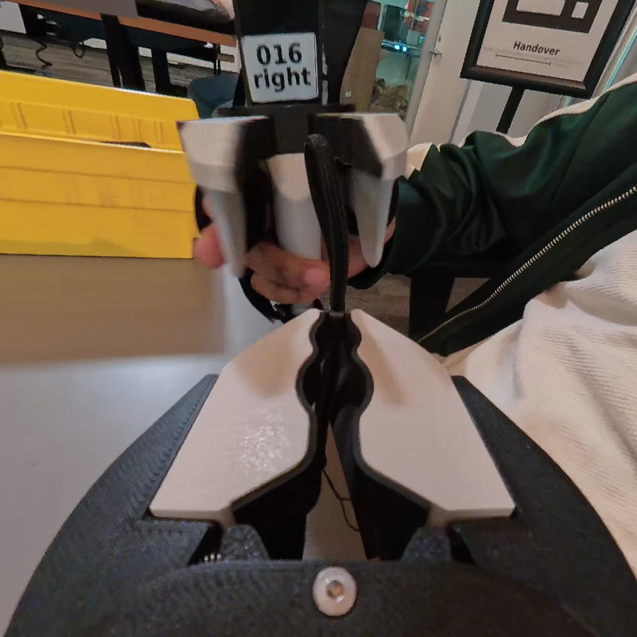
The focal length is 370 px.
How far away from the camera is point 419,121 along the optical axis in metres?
3.574

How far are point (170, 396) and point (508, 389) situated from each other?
21.9 cm

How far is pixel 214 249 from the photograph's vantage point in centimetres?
15.8

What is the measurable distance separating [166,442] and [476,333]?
13.91 inches

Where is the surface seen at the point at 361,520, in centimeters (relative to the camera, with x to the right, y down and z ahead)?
(2.3, 10.8, 18.7)

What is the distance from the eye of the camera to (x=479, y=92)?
2625 millimetres

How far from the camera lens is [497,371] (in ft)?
0.831

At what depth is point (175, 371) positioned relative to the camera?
261mm

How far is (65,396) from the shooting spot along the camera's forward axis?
234mm

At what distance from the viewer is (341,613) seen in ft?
0.155

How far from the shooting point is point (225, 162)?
107mm

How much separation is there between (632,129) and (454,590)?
15.04 inches

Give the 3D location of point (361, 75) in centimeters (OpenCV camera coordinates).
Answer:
(46.9, -250.3, 396.3)

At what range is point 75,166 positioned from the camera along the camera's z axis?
0.302m

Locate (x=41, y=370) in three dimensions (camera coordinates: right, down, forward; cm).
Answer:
(-17.7, 3.5, 24.7)

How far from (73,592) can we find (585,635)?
7.0 centimetres

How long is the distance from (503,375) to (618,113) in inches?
9.78
